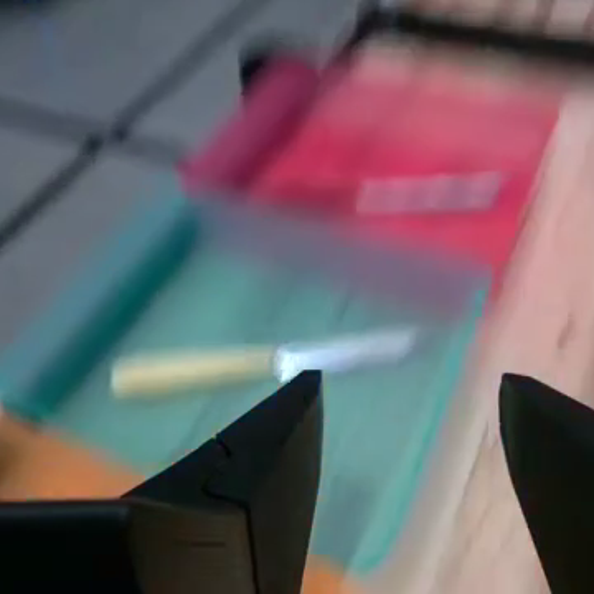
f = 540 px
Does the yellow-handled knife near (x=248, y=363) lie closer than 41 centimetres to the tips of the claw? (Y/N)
Y
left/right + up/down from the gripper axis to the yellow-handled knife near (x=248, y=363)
left 8.8 centimetres, down 10.8 centimetres
